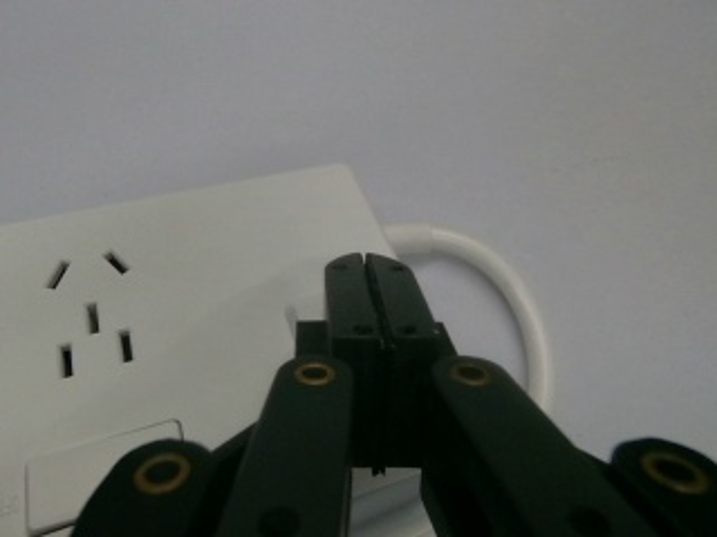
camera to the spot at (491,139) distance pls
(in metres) 0.201 m.
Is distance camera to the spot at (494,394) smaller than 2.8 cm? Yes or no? No.
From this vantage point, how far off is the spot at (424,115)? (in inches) 8.0 in.
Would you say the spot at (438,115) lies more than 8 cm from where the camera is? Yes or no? Yes.
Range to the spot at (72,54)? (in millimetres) 196 mm.
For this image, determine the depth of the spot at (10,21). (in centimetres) 20.2 cm.
